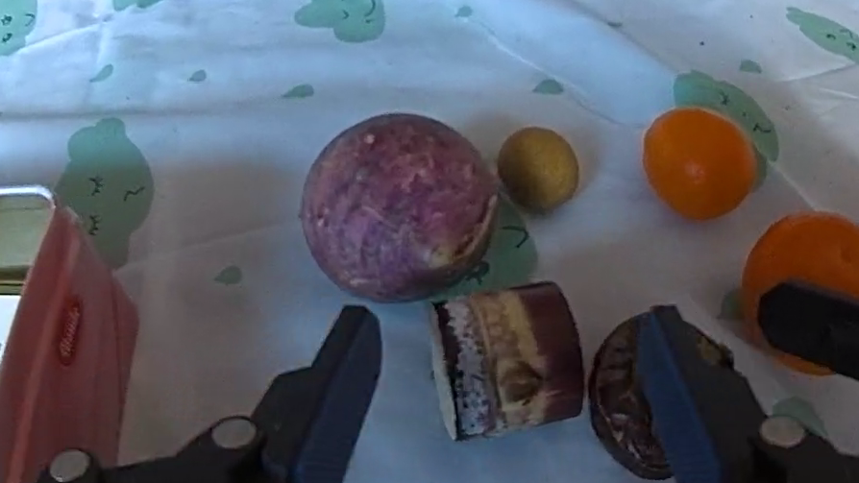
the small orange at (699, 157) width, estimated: 0.038m.
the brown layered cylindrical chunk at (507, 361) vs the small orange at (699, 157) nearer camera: The brown layered cylindrical chunk.
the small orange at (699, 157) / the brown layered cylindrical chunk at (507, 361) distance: 0.095m.
